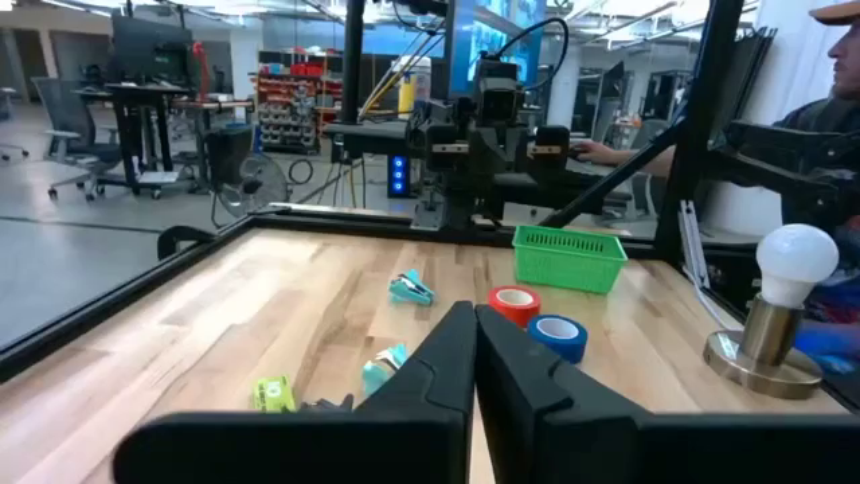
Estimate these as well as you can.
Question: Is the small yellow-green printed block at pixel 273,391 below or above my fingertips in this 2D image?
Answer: below

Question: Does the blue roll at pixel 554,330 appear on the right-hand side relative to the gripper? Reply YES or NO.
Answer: YES

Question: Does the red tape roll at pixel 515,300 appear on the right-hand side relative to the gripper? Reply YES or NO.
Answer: YES

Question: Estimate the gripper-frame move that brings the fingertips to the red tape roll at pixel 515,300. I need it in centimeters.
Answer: right by 8.1, then down by 17.0, then forward by 34.7

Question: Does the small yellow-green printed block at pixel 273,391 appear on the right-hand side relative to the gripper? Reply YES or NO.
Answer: NO

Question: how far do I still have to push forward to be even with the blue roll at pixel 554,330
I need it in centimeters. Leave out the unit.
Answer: 30.5

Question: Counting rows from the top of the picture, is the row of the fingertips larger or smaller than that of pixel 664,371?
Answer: smaller

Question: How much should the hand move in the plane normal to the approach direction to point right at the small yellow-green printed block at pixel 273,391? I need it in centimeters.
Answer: left by 14.1, then down by 17.6

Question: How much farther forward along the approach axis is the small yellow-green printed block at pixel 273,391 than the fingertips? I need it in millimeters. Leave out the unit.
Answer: 194

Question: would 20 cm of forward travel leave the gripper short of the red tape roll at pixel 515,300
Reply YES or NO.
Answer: YES

